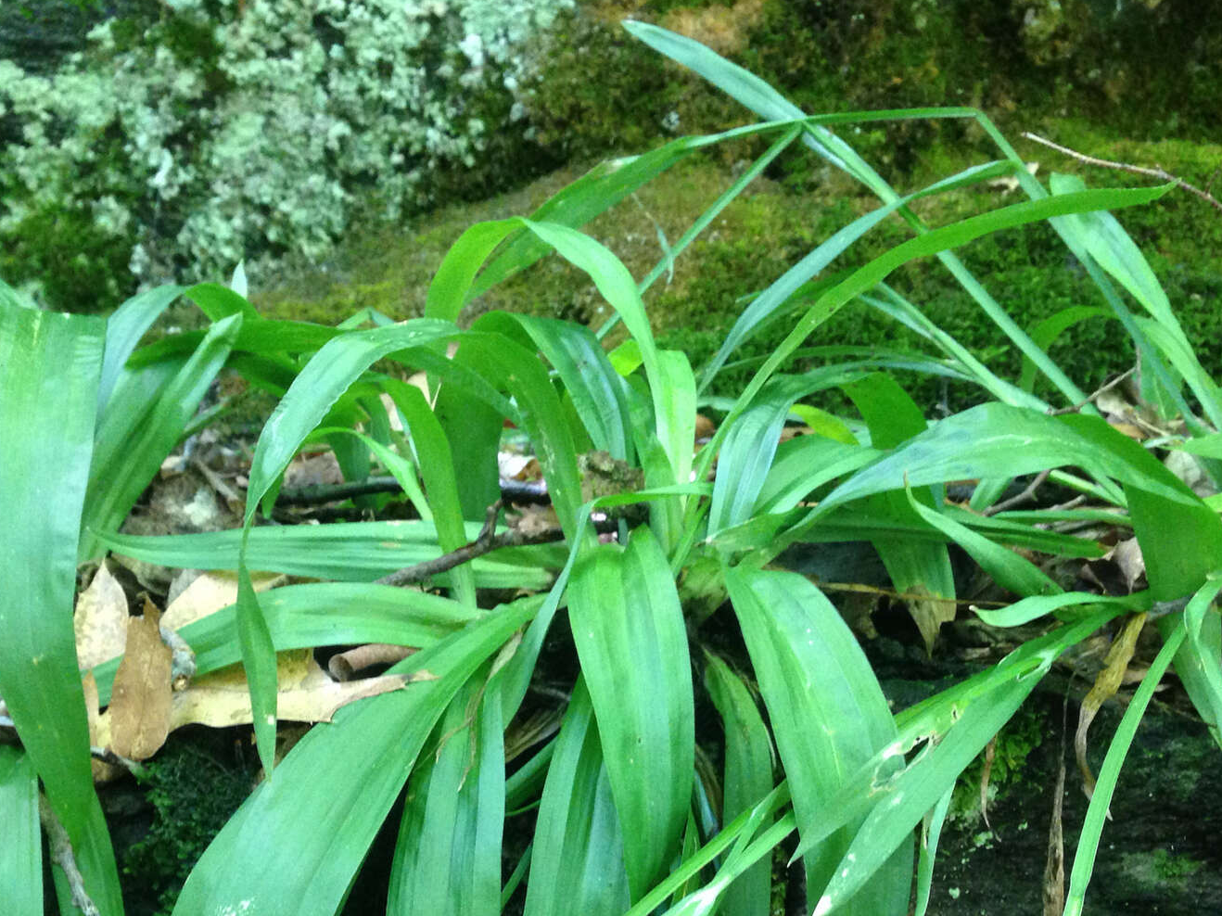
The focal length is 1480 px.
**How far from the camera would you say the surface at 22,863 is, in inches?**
16.0 inches

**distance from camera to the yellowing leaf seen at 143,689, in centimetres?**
43.9 centimetres

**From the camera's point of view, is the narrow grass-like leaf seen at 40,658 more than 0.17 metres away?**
Yes

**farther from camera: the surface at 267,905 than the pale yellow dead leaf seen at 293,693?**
No

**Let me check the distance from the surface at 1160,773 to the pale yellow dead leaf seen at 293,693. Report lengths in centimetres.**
27.3 centimetres

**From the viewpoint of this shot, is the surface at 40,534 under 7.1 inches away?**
No

